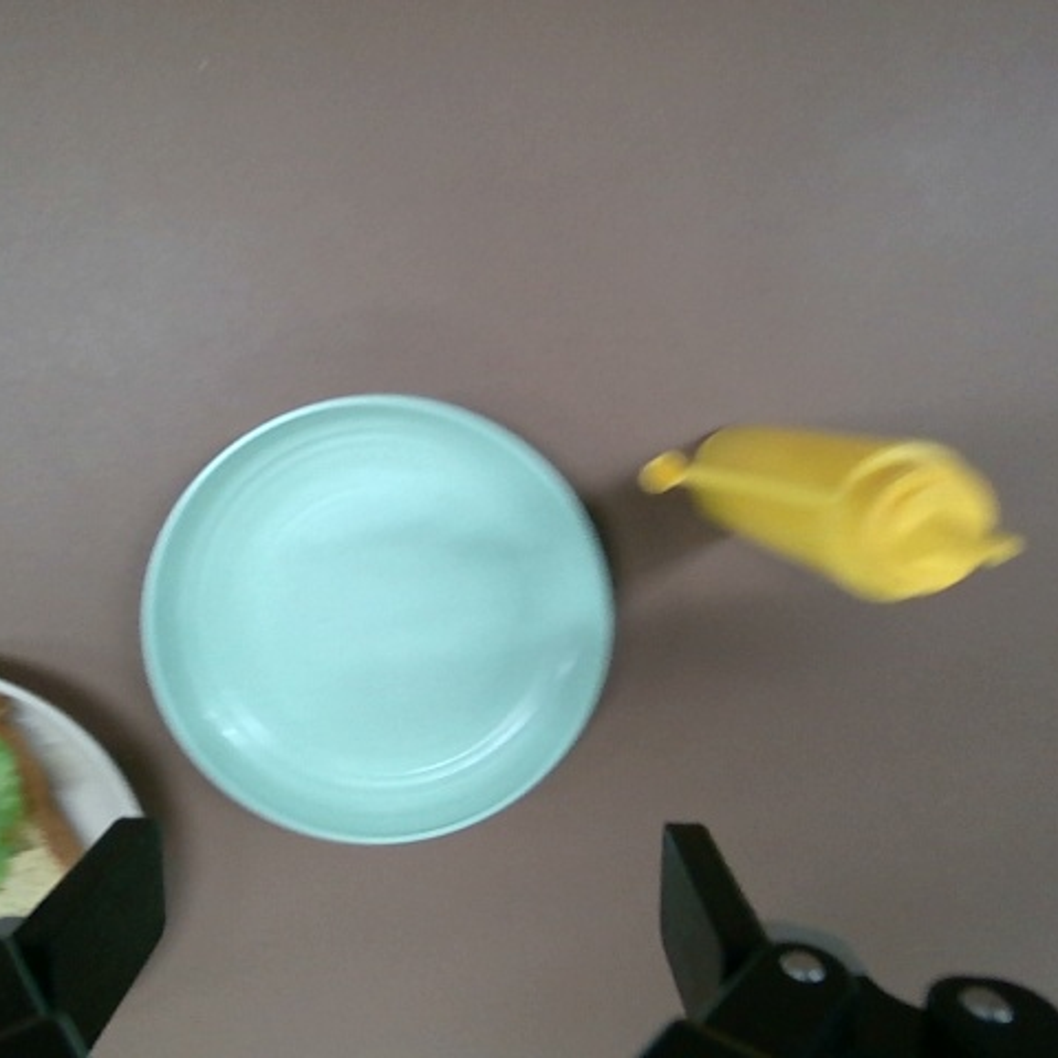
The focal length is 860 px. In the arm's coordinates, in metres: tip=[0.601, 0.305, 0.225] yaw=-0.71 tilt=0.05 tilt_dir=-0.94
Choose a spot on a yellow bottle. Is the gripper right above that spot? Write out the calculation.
Yellow bottle: at (884, 516)
Spot straight below the gripper: (423, 601)
Error right in the picture ≈ 0.134 m
Error up in the picture ≈ 0.051 m
Picture right, in the arm's axes = (cos(yaw), sin(yaw)) = (cos(-0.71), sin(-0.71)) = (0.758, -0.652)
Picture up, in the arm's axes = (-sin(yaw), cos(yaw)) = (0.652, 0.758)
Move = error right * picture right + error up * picture up = 0.134 * (0.758, -0.652) + 0.051 * (0.652, 0.758) = (0.135, -0.049) m
Goal = tip + move = (0.601, 0.305) + (0.135, -0.049) = (0.736, 0.256) m
Length of the move = sqrt(0.135^2 + (-0.049)^2) = 0.144 m
Lined up (within 0.02 m)? 0.144 >= 0.02, so no
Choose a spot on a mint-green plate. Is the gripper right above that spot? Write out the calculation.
Mint-green plate: at (380, 600)
Spot straight below the gripper: (423, 601)
Error right in the picture ≈ -0.021 m
Error up in the picture ≈ 0.001 m
Picture right, in the arm's axes = (cos(yaw), sin(yaw)) = (cos(-0.71), sin(-0.71)) = (0.758, -0.652)
Picture up, in the arm's axes = (-sin(yaw), cos(yaw)) = (0.652, 0.758)
Move = error right * picture right + error up * picture up = -0.021 * (0.758, -0.652) + 0.001 * (0.652, 0.758) = (-0.015, 0.014) m
Goal = tip + move = (0.601, 0.305) + (-0.015, 0.014) = (0.586, 0.319) m
Length of the move = sqrt((-0.015)^2 + 0.014^2) = 0.021 m
Lined up (within 0.02 m)? 0.021 >= 0.02, so no
